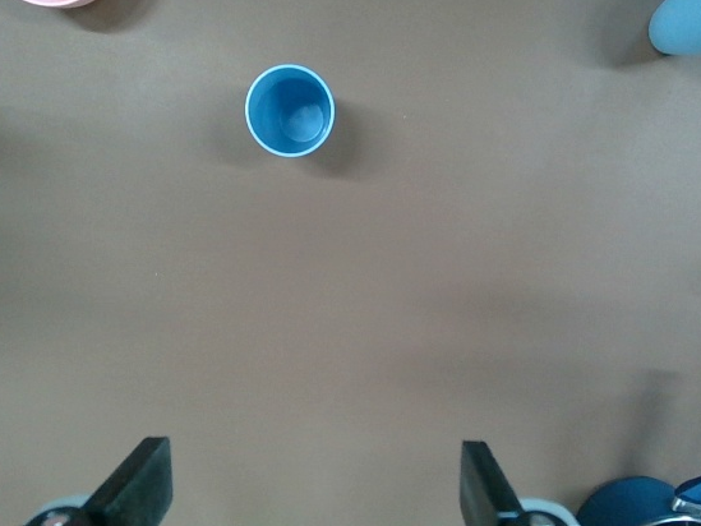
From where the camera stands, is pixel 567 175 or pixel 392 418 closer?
pixel 567 175

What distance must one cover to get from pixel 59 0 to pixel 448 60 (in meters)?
0.39

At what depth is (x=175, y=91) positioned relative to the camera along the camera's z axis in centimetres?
53.7

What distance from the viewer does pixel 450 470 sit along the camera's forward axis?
64.1 centimetres

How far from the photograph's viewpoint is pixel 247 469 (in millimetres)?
642

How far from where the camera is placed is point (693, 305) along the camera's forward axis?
58.9 centimetres

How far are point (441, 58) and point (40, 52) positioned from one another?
42.8 cm

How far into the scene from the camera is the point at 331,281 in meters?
0.58

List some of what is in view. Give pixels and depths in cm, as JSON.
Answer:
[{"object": "dark-blue long-handled pot", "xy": [656, 513], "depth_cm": 56.7}]

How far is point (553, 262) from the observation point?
1.893ft

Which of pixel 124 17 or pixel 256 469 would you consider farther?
pixel 256 469

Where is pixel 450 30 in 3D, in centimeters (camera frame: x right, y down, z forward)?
(10.5, -24.6, 52.2)

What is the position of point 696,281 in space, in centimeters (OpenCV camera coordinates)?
(41.3, 2.2, 58.2)

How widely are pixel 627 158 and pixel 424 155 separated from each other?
228mm

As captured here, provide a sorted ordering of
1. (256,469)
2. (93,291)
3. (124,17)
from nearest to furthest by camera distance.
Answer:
(124,17), (93,291), (256,469)

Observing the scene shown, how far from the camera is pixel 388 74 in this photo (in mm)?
533

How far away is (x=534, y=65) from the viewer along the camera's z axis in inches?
20.85

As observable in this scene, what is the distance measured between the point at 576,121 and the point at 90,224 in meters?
0.56
